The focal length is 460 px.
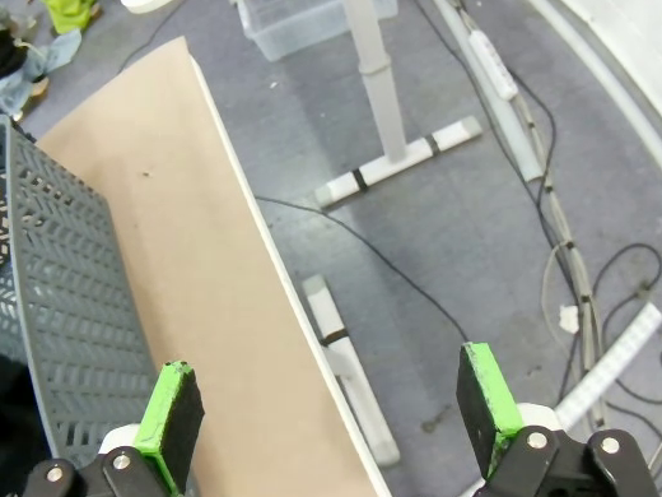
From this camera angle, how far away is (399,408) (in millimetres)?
1094

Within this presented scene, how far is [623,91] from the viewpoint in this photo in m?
1.15

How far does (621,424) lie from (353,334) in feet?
2.42

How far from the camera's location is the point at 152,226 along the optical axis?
35.0cm

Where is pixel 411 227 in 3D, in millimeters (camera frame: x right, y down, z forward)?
(213, -56, 1217)

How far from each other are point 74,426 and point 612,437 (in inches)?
9.07

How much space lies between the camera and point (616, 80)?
1.17 m

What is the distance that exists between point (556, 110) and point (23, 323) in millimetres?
1369

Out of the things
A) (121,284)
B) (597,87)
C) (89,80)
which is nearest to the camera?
(121,284)

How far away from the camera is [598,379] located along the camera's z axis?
0.97 meters

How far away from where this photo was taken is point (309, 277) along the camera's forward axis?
4.094ft

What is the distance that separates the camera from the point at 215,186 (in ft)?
1.13

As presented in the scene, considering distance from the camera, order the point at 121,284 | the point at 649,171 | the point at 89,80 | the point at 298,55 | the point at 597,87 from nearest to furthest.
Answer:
the point at 121,284
the point at 649,171
the point at 597,87
the point at 298,55
the point at 89,80

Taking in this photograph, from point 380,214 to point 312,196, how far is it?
203 mm

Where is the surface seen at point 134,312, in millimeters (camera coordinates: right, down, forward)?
(-146, 47, 323)

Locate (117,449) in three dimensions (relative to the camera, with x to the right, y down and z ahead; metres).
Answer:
(-0.049, 0.046, 0.093)

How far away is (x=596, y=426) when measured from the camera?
95.2 centimetres

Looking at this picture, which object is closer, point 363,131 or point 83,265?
point 83,265

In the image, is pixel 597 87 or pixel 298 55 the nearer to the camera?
pixel 597 87

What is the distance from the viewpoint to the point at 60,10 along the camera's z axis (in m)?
1.79

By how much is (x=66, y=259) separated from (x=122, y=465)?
22.4cm

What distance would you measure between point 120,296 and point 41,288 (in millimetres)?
88
